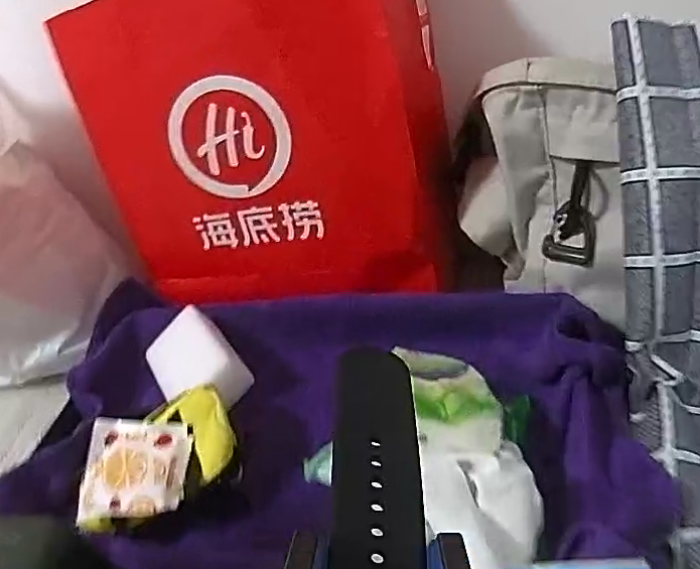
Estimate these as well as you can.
whats closer to the camera point <176, 303> or point <398, 319>
[1] point <398, 319> [2] point <176, 303>
Answer: [1]
Is point <479, 152> or is point <628, 378> the farther one from the camera?
[1] point <479, 152> [2] point <628, 378>
Answer: [1]
Which of point <124, 201> or point <659, 354> is the shorter distance from the camera?
[1] point <659, 354> [2] point <124, 201>
Answer: [1]
How far away from the viewer does point <115, 336> sit?
[1] 23.4 centimeters [2] 160.5 centimeters [3] 84.5 centimeters [4] 44.4 centimeters
Answer: [4]
Please estimate how far point <115, 336> lies from point <479, 152>.
[1] 47.4 centimeters [2] 75.9 centimeters [3] 29.6 centimeters [4] 121.4 centimeters
Answer: [3]
